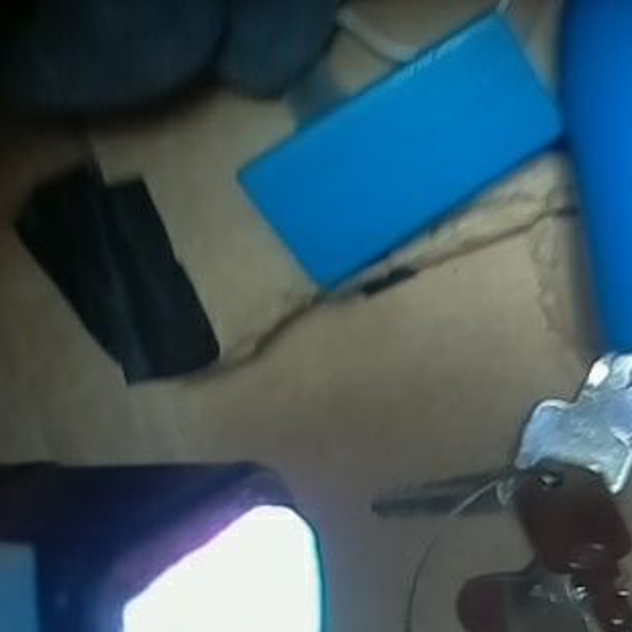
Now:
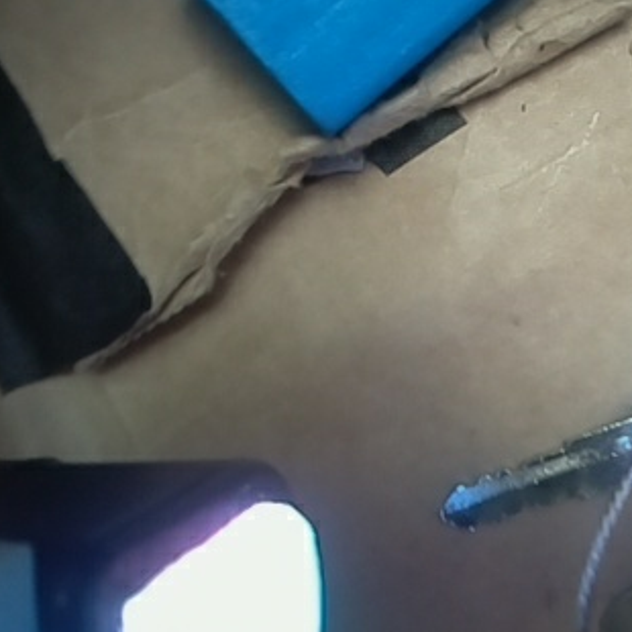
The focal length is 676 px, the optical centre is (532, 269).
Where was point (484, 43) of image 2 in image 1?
[429, 236]
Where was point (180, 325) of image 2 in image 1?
[234, 367]
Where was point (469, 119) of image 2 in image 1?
[420, 275]
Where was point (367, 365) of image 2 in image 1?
[338, 409]
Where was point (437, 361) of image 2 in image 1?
[380, 414]
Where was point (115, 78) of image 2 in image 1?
[217, 218]
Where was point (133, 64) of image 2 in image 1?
[228, 212]
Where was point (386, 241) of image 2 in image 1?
[360, 337]
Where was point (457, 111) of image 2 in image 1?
[412, 270]
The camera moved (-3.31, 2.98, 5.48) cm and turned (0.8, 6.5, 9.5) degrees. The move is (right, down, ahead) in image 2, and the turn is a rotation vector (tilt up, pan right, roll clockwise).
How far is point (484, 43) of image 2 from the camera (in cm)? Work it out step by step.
Match in image 1: (429, 236)
Lens distortion: small
With the camera's turn undone = (429, 236) rotated by (-0.8, -6.5, -9.5) degrees = (346, 269)
Shift in y = 269 - 43 = 226 px
Pixels from centre = 269 - 269 = 0 px
Depth = (focal length × move down - pixels from centre × move ahead) / shift = (676 × 2.98 - 0 × 5.48) / 226 = (2014.48 - 0) / 226 = 2014.48 / 226 = 8.9 cm
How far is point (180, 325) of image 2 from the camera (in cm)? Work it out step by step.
Match in image 1: (234, 367)
Lens distortion: too large to triangulate
Estimated depth ≈ 9.3 cm
